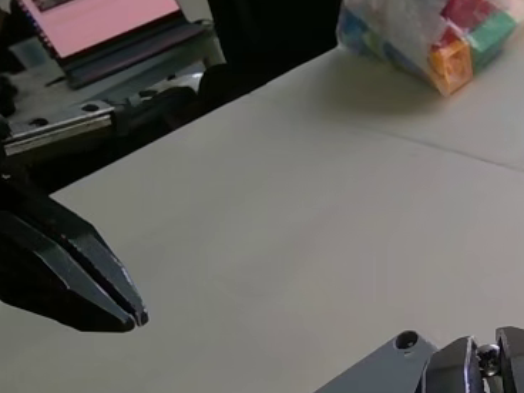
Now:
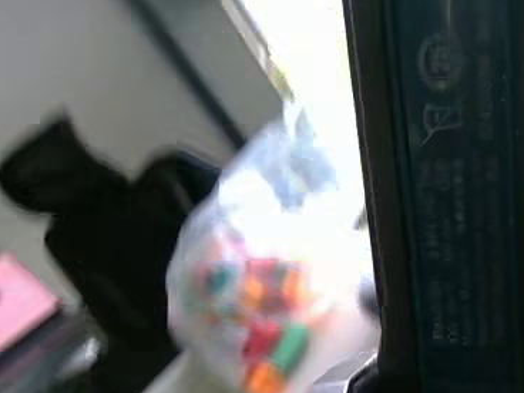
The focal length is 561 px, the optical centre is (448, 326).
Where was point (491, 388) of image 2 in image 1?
moved
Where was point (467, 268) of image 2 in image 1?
moved
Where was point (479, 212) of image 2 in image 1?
moved
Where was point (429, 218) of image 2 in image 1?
moved
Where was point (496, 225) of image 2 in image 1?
moved
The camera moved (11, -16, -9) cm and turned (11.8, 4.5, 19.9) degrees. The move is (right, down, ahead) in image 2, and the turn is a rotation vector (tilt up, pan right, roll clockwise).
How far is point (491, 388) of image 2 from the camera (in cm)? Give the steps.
Match in image 1: it moved, so can't triangulate
Depth by eye ≈ 7.4 cm
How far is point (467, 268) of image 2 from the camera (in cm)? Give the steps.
Match in image 1: it moved, so can't triangulate
Depth by eye ≈ 6.9 cm
